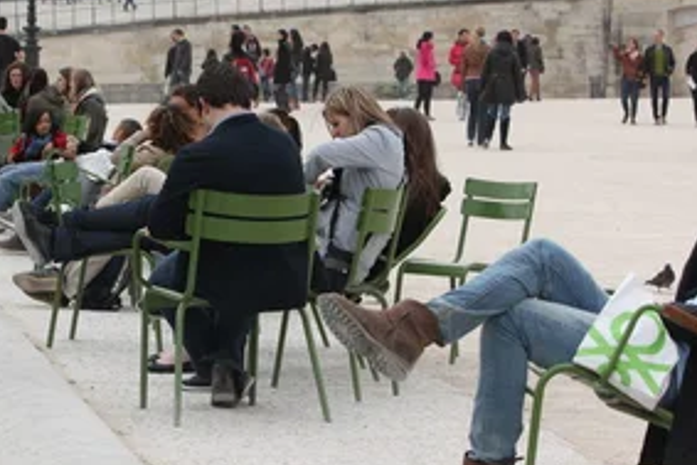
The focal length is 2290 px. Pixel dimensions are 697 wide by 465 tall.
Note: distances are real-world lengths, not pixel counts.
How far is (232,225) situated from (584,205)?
9.31 metres

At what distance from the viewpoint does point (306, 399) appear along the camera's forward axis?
24.1ft

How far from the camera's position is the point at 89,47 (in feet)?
168

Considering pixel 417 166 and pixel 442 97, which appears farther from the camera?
pixel 442 97

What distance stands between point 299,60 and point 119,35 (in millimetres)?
10894

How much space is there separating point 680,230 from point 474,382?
6199 mm

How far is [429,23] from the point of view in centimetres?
5963

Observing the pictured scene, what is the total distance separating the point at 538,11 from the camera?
202ft

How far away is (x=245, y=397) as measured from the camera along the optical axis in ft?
23.7

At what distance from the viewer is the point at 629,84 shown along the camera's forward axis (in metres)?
31.3

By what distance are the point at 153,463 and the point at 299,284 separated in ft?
3.27

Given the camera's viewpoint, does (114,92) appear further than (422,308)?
Yes

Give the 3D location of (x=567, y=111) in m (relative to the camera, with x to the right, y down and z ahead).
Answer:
(3.44, -1.90, 36.16)

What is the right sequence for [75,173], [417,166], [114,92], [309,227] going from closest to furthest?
[309,227]
[417,166]
[75,173]
[114,92]

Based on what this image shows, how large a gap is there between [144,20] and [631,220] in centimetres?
3907

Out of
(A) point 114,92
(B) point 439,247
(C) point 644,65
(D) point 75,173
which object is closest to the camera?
(D) point 75,173

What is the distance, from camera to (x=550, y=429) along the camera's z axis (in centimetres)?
702

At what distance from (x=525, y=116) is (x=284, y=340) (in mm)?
25921

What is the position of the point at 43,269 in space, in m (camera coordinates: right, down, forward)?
(-1.30, 0.16, 9.76)

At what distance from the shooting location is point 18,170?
12006mm

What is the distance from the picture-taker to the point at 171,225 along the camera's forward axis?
6916 mm

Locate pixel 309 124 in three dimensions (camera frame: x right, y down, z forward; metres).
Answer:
(-0.54, -1.48, 31.37)

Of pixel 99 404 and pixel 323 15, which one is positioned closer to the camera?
pixel 99 404
